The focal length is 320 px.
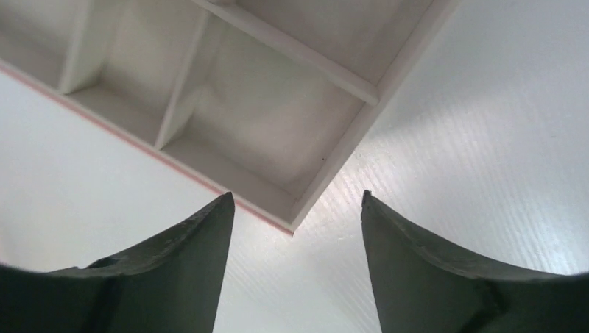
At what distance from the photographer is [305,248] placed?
219 mm

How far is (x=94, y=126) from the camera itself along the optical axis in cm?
20.9

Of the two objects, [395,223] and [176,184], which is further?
[176,184]

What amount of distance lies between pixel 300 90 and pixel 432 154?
7.9 cm

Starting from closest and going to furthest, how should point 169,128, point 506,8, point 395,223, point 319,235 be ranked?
point 395,223, point 506,8, point 169,128, point 319,235

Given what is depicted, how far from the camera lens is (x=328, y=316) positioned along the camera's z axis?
245mm

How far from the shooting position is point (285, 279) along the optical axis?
9.31 inches

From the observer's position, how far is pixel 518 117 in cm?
15.2

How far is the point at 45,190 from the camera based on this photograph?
248mm

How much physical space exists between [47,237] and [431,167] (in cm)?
31.0

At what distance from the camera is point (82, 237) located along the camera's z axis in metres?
0.263

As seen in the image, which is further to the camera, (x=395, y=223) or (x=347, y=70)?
(x=347, y=70)

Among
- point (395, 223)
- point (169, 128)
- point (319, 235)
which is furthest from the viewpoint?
point (319, 235)

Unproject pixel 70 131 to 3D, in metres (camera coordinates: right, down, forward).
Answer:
(-0.152, -0.023, 0.215)

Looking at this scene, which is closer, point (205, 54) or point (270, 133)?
point (205, 54)

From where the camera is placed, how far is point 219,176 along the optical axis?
0.175 m

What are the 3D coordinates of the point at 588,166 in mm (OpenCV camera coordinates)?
(148, 0, 155)

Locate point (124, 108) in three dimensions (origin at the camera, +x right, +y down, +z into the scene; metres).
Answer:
(-0.093, -0.032, 0.175)

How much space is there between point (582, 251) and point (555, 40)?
123 mm

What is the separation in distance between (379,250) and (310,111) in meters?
0.083

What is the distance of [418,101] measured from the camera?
0.159m

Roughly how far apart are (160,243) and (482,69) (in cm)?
15.4
